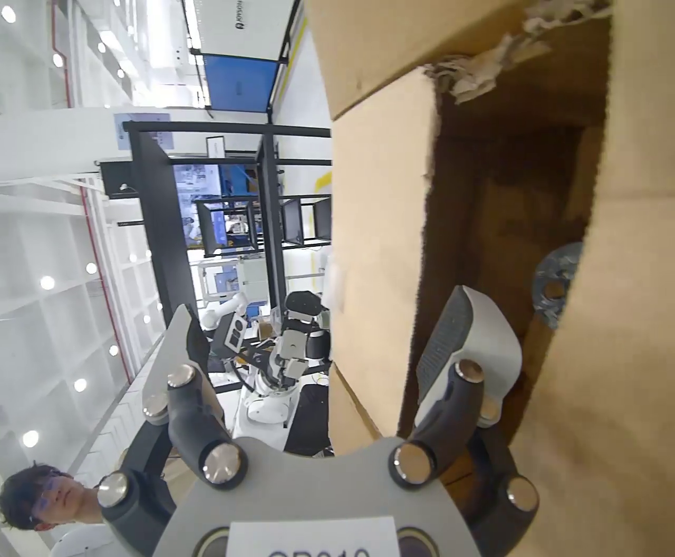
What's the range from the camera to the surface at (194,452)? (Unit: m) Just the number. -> 0.062
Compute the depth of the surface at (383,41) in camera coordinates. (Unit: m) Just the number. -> 0.106
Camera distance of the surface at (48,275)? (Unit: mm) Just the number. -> 3889
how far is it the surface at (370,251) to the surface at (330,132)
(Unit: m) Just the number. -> 0.722
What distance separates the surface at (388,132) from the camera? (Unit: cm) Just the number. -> 12.3
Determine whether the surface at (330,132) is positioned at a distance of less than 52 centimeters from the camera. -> Nope.
